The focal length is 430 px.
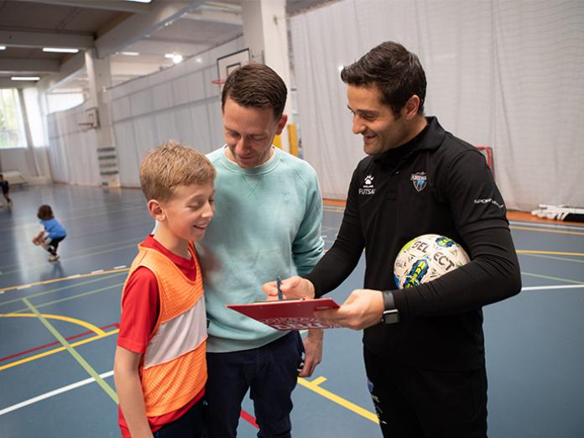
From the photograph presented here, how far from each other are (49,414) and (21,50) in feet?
80.5

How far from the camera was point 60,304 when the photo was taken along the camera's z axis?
5.44 meters

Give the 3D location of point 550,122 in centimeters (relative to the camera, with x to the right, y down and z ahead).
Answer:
(443, -166, 733)

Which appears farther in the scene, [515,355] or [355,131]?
[515,355]

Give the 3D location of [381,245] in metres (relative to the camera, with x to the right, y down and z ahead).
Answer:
(0.31, 0.09, 1.50)

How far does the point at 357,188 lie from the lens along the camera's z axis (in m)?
1.64

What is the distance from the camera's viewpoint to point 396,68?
1.29 metres

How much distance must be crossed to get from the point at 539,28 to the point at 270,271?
769 cm

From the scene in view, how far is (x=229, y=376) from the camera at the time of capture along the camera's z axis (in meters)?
1.68

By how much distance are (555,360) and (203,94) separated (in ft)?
45.7

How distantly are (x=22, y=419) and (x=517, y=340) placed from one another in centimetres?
379

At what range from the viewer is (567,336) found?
3418mm

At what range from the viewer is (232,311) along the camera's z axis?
166 cm

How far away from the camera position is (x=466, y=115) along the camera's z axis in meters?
8.42

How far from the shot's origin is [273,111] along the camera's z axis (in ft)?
4.99

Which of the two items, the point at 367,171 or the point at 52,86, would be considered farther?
the point at 52,86

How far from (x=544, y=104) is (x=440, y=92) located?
77.6 inches

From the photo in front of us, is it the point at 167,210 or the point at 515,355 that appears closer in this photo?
the point at 167,210

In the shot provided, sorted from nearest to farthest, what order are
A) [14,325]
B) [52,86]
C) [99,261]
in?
1. [14,325]
2. [99,261]
3. [52,86]

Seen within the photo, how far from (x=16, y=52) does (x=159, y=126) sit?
10.7 meters

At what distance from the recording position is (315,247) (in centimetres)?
193

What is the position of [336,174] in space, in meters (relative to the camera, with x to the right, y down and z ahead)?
(1.16, -1.14, 11.07)

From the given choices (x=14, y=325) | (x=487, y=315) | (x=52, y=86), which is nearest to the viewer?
(x=487, y=315)
